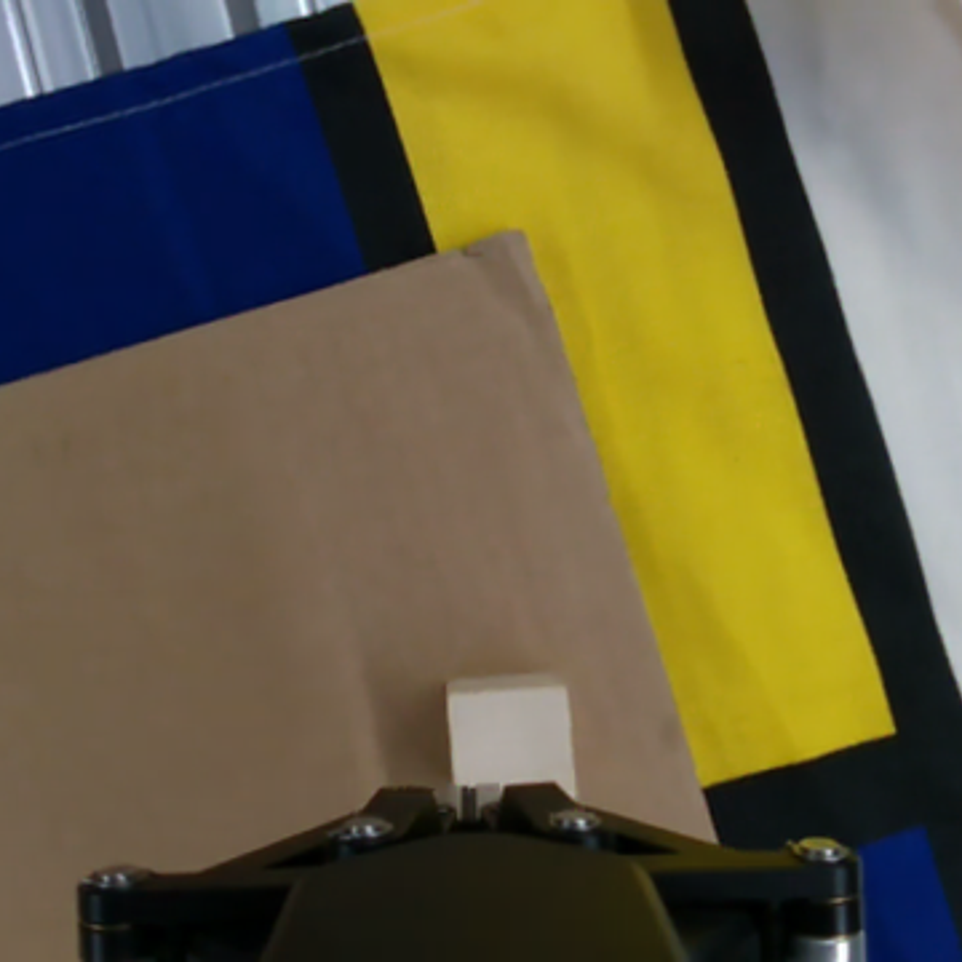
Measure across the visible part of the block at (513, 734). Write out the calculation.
Real size ≈ 3.0 cm
Edges: (450, 734), (570, 734)
Size in pixels = 570 − 450 = 120 px
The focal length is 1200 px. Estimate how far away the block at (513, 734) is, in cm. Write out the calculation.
Distance = focal length × real size ÷ size in pixels = 1200 × 3.0 ÷ 120 = 30.0 cm
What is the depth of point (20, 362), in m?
0.334
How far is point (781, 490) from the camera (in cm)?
33.5
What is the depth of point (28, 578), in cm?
32.9
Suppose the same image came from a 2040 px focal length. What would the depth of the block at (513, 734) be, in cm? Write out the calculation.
Distance = focal length × real size ÷ size in pixels = 2040 × 3.0 ÷ 120 = 51.0 cm
